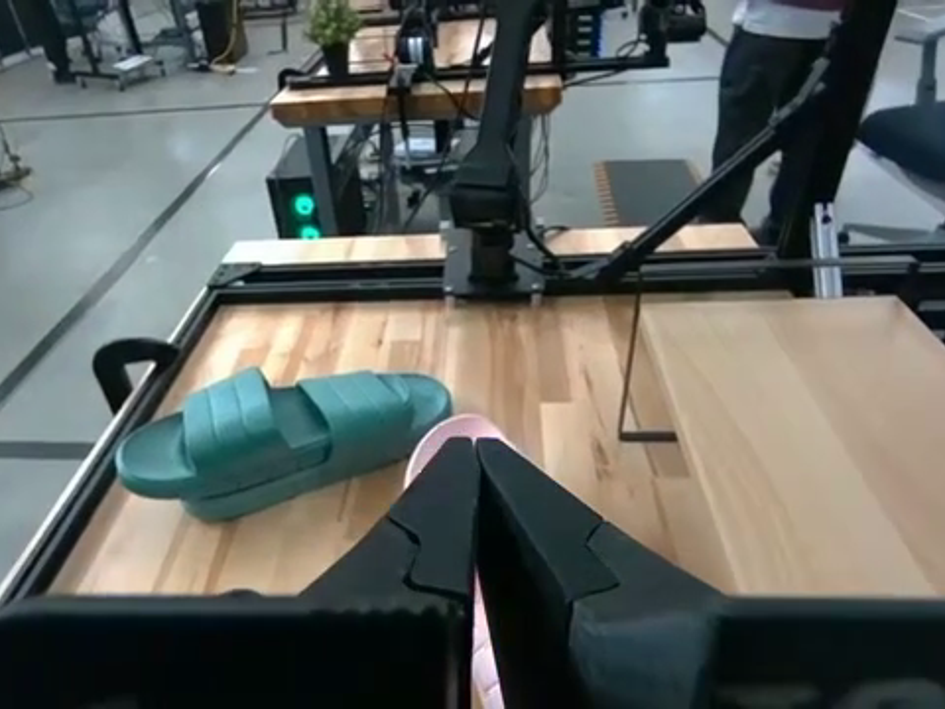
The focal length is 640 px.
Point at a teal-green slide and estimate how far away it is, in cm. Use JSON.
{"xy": [260, 442], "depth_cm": 52.8}
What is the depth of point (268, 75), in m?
5.81
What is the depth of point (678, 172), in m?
3.08
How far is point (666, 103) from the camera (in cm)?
412.2
